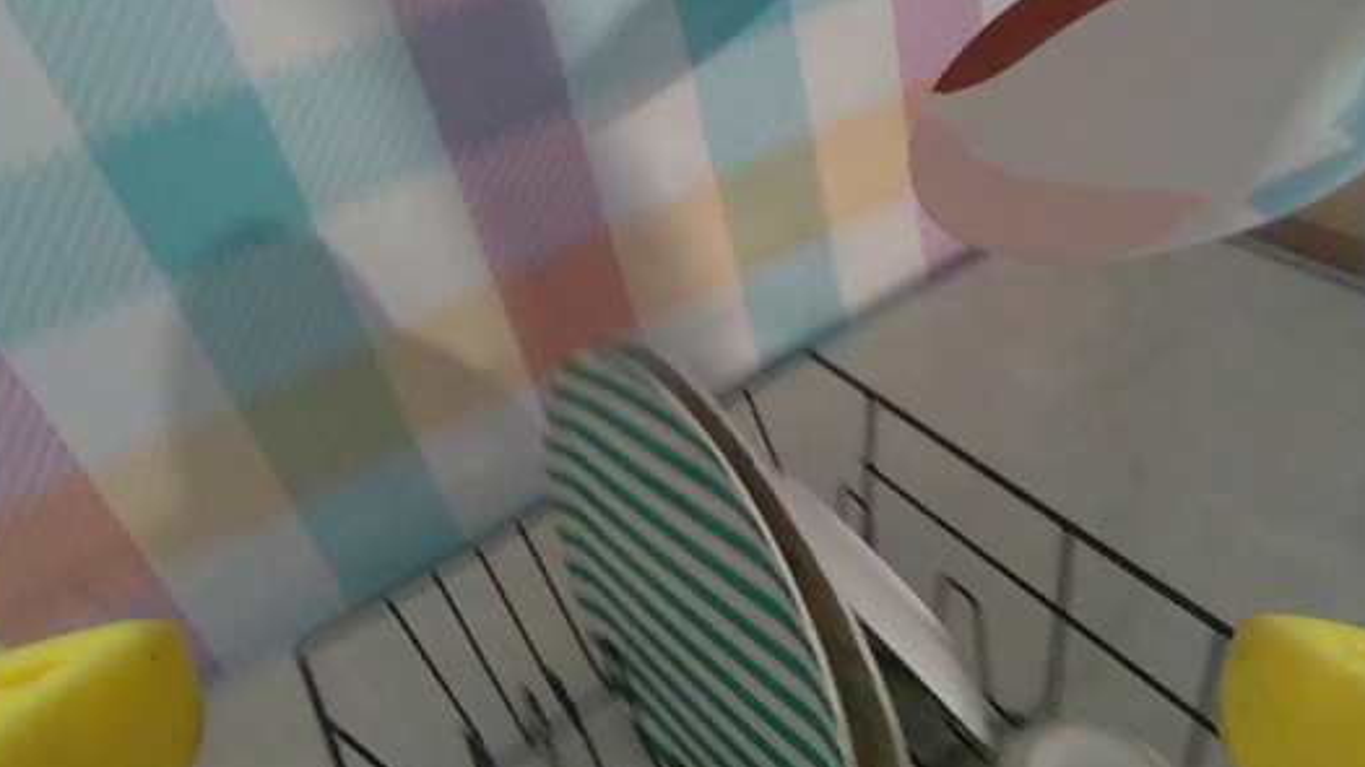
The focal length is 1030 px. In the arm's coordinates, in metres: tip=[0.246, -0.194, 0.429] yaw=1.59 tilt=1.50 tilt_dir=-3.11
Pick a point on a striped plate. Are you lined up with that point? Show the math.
Striped plate: pixel (687, 586)
Where the gripper would land if lowered vertically: below the picture
Gap right in the picture ~ -0.052 m
Gap up in the picture ~ 0.249 m
Picture right, in the arm's axes = (cos(yaw), sin(yaw)) = (cos(1.59), sin(1.59)) = (-0.019, 1.000)
Picture up, in the arm's axes = (-sin(yaw), cos(yaw)) = (-1.000, -0.019)
Move = gap right * picture right + gap up * picture up = -0.052 * (-0.019, 1.000) + 0.249 * (-1.000, -0.019) = (-0.248, -0.057) m
Goal = tip + move = (0.246, -0.194) + (-0.248, -0.057) = (-0.002, -0.251) m
Distance to move = sqrt((-0.248)**2 + (-0.057)**2) = 0.254 m
Lined up (within 0.02 m)? 0.254 >= 0.02, so no
